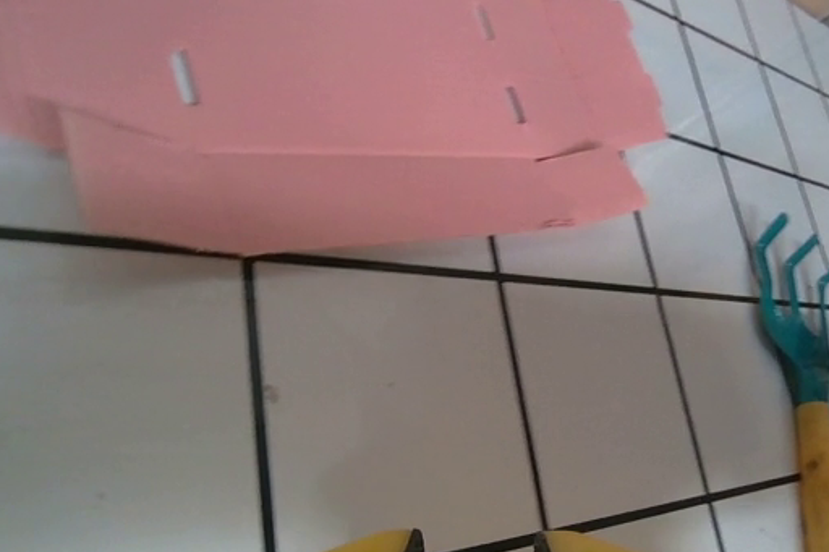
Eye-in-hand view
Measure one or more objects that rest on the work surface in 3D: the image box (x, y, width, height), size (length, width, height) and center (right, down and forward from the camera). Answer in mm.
pink cardboard sheet: [63, 112, 581, 142]; [222, 37, 21]; [2, -33, 238] mm

